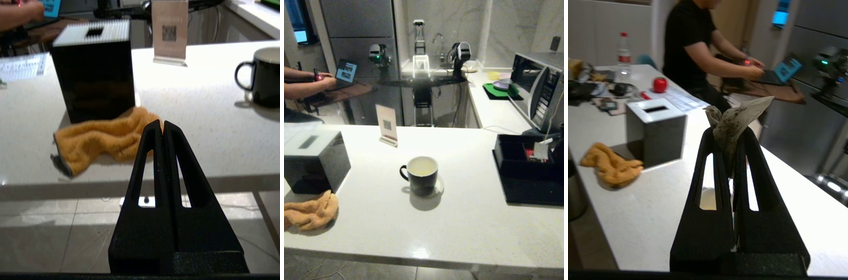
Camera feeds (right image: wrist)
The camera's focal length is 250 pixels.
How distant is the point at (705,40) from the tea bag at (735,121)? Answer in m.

1.480

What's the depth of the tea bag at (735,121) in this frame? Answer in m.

0.123

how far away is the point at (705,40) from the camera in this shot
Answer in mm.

1484

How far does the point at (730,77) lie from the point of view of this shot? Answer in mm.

1571

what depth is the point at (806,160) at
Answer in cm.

187.8

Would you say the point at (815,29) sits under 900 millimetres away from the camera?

No

